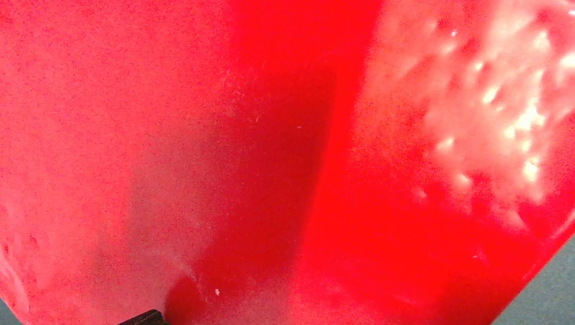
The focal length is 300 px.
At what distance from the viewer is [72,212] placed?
10.5 centimetres

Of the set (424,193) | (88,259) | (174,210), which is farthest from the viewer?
(88,259)

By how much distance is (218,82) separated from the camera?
0.241 ft

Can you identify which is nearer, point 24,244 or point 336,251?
point 336,251

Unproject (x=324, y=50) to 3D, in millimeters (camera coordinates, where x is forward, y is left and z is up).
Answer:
(64, -8, 25)

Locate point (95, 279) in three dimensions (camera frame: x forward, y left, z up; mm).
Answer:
(109, 72, -43)

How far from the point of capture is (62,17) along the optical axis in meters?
0.09

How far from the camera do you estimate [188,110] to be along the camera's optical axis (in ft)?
0.26

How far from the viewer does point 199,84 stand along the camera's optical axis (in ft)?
0.25

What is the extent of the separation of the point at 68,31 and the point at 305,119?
0.08m

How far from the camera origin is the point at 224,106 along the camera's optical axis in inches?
2.93

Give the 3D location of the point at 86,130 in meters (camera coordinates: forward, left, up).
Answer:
(0.094, 0.065, 0.011)

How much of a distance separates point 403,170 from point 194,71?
5.7cm

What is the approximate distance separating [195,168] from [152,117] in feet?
0.06

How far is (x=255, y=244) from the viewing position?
8.0cm

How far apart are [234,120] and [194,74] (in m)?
0.02

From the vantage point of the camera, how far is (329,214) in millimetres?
72

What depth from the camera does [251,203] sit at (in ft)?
0.26

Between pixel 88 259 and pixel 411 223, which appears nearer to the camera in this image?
pixel 411 223

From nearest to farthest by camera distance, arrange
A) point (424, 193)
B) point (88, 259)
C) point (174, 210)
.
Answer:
point (424, 193) < point (174, 210) < point (88, 259)

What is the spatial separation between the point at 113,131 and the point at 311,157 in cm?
6.3

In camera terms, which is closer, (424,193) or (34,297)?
(424,193)
